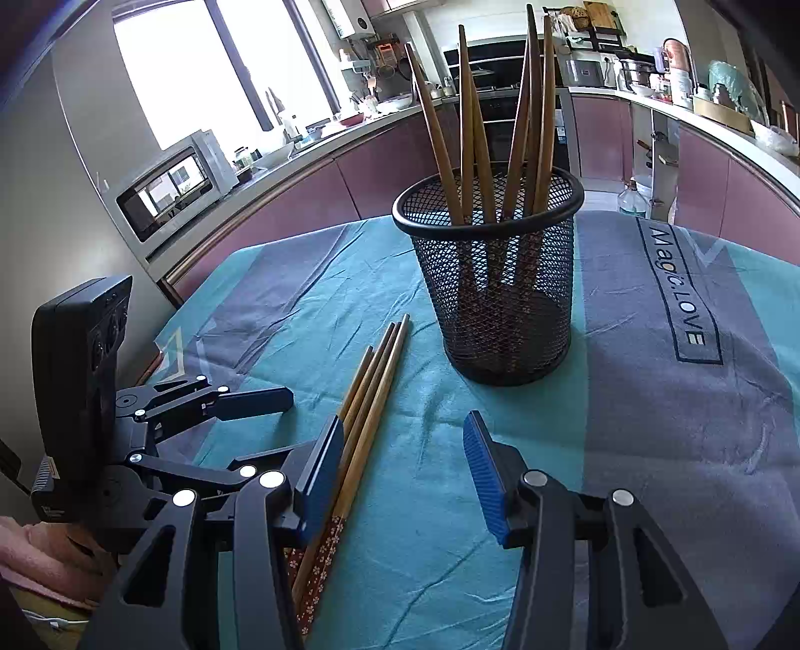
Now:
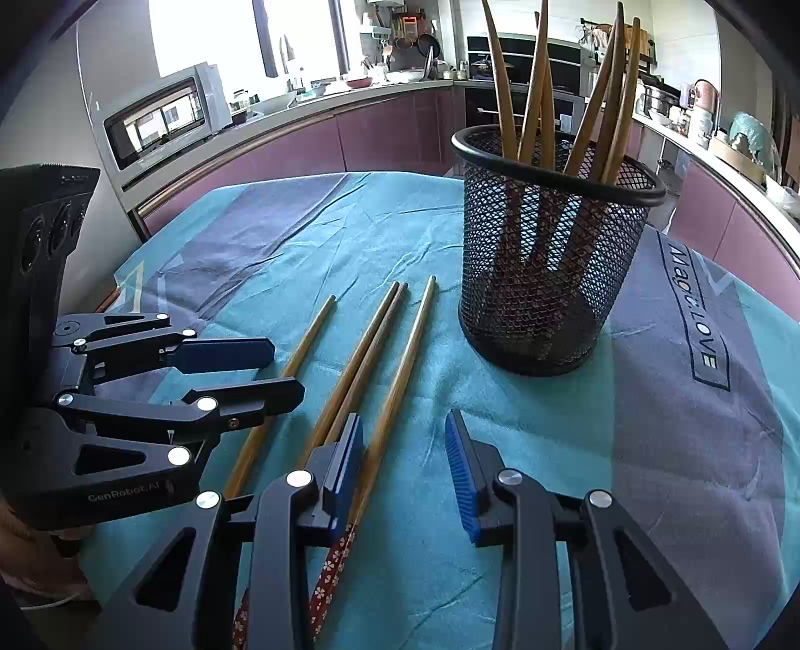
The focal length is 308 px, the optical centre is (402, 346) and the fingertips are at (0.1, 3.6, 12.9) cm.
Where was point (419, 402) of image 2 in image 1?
[412, 421]
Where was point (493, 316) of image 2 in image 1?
[465, 341]
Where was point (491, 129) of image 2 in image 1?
[433, 180]
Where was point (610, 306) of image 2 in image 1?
[568, 313]
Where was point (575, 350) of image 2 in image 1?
[542, 358]
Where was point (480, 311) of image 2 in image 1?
[454, 339]
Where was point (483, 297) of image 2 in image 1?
[454, 328]
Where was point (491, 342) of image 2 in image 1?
[468, 363]
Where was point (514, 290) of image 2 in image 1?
[475, 317]
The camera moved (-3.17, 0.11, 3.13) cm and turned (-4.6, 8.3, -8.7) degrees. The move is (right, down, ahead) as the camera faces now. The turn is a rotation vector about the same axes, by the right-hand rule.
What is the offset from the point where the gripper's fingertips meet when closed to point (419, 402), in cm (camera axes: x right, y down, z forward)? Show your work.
In image 1: (412, 421)
Lens distortion: small
With the camera's turn undone = (412, 421) rotated by (4.6, -8.3, 8.7) degrees = (358, 393)
Disparity in x = 358 - 419 = -61 px
Pixels from centre = 358 - 402 = -44 px
Depth = (focal length * move right - pixels from centre * move ahead) / disparity = (308 * (-3.17) - (-44) * 3.13) / (-61) = (-976.36 - (-137.72)) / (-61) = -838.64 / (-61) = 13.7 cm
Right of the camera = (x - centre x) * depth / focal length = (419 - 402) * 13.7 / 308 = 0.8 cm
Down from the camera = (y - centre y) * depth / focal length = (402 - 346) * 13.7 / 308 = 2.5 cm
From the fingertips = (right, down, depth) - fingertips = (0.8, 2.5, 13.7) - (0.1, 3.6, 12.9) = (0.7, -1.1, 0.8) cm
Would the fingertips close on that exact spot? maybe
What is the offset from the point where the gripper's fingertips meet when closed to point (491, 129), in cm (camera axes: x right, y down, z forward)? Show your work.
In image 1: (433, 180)
Lens distortion: too large to triangulate
Depth ≈ 11.4 cm
Right of the camera ≈ 4.2 cm
Down from the camera ≈ -10.2 cm
From the fingertips = (right, down, depth) - fingertips = (4.2, -10.2, 11.4) - (0.1, 3.6, 12.9) = (4.1, -13.8, -1.5) cm
Would the fingertips close on that exact spot? no
